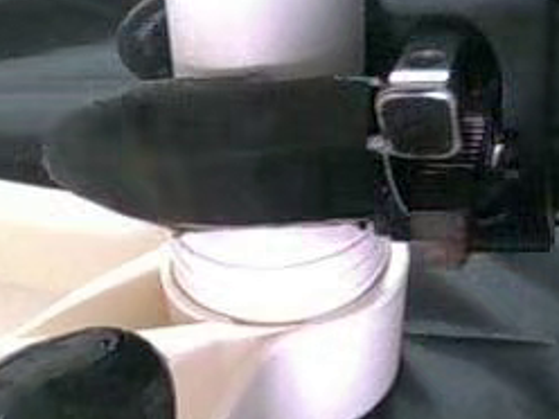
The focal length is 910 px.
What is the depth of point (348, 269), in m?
0.20
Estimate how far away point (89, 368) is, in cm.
8.6
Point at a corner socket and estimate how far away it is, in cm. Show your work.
Pixel: (278, 314)
Edge pixels: (163, 281), (383, 270)
Size in pixels = √((383 - 163)² + (281 - 270)²) = 220 px
Real size ≈ 5.3 cm
Depth = focal length × real size / size in pixels = 910 × 5.3 / 220 = 21.9 cm
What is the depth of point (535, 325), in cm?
27.0
